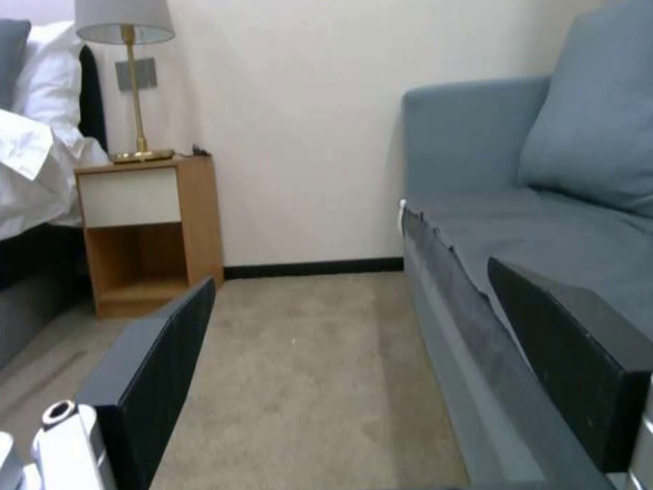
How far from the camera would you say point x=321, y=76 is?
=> About 143.8 cm.
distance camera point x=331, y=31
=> Looks like 140.2 cm.
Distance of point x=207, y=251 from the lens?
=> 142.9 cm from the camera.
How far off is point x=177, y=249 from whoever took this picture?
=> Point x=177, y=249 sits about 154.4 cm away.
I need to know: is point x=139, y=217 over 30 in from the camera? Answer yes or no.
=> Yes.
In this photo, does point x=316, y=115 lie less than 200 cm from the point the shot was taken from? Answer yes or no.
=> Yes.
